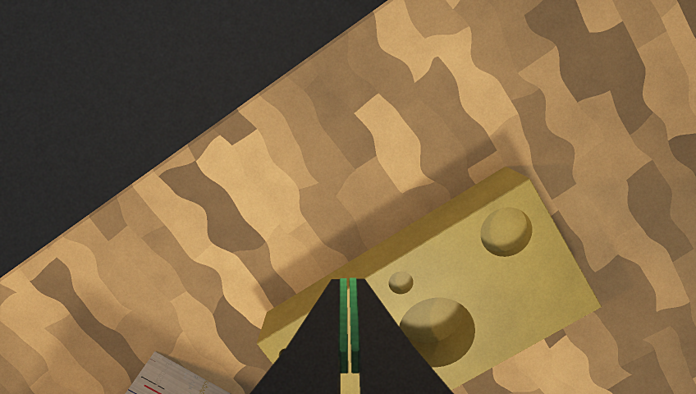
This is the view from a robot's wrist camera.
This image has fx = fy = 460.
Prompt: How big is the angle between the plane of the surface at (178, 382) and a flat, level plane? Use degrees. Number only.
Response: 90

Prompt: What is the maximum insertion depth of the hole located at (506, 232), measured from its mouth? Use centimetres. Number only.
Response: 0.8

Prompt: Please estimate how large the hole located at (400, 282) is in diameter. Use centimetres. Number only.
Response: 1.4

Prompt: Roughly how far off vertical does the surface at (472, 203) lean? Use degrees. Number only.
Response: 0

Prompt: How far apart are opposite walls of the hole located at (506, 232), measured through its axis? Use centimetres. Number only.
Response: 2.8

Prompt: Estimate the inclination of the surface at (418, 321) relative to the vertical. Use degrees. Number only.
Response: 90

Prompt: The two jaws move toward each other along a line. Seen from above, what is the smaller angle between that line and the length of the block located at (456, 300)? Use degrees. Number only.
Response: 32

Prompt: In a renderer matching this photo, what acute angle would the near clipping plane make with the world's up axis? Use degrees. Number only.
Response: 76

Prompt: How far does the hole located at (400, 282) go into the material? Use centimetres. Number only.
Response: 0.5

